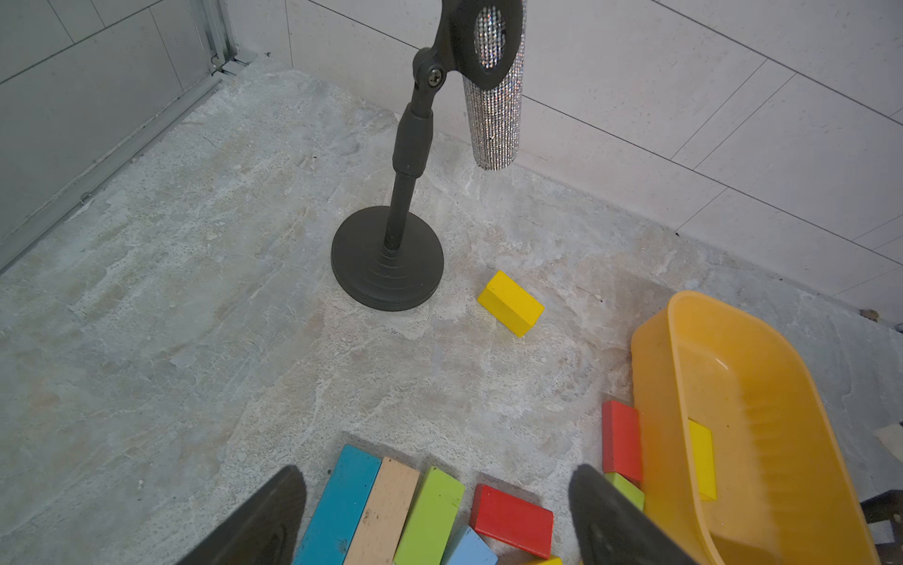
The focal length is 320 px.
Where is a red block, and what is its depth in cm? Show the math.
Pixel: (506, 519)
Endpoints: (472, 505), (552, 536)
Size in the image = √((552 − 472)² + (536 − 505)²) = 86 px
True size ≈ 6.2 cm
Depth = focal length × true size ÷ size in the image = 320 × 6.2 ÷ 86 = 23.1 cm
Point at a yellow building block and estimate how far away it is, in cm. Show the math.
Pixel: (503, 299)
Endpoints: (487, 284), (534, 324)
Size in the image = √((534 − 487)² + (324 − 284)²) = 62 px
True size ≈ 5.5 cm
Depth = focal length × true size ÷ size in the image = 320 × 5.5 ÷ 62 = 28.4 cm
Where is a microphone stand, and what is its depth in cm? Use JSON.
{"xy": [387, 269], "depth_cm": 29.1}
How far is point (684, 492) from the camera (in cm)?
22.9
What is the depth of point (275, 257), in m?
0.286
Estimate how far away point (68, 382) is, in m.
0.209
